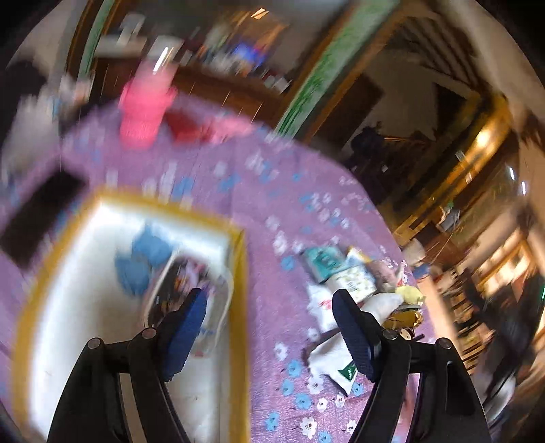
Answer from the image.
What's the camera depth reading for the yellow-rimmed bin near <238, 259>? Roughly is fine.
roughly 21 cm

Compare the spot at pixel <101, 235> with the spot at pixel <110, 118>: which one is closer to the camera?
the spot at pixel <101, 235>

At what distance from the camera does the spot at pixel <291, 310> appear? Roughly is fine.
roughly 24 cm

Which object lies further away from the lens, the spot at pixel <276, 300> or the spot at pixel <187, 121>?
the spot at pixel <187, 121>

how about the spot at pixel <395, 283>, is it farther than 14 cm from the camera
yes

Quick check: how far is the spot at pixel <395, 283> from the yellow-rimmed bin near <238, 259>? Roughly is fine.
roughly 29 cm

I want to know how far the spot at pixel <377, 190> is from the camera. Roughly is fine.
roughly 264 cm

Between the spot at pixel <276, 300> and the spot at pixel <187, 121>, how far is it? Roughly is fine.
roughly 35 cm

